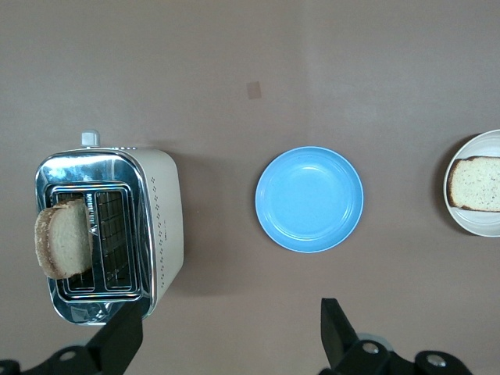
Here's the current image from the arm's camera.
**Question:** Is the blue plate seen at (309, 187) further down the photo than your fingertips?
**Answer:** No

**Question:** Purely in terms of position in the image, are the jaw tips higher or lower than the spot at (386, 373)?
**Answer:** Higher

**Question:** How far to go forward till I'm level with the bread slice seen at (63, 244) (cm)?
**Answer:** ~21.8cm

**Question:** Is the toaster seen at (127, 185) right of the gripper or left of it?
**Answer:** Left

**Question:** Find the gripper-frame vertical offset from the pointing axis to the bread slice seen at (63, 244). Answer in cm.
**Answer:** 2.5cm down

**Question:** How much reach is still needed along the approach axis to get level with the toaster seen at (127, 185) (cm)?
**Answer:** ~23.8cm

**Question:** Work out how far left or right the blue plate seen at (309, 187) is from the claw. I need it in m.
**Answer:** 0.117m right

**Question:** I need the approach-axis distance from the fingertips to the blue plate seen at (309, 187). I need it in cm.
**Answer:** ~41.0cm

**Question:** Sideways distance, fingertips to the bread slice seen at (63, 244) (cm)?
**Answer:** 23.1cm left

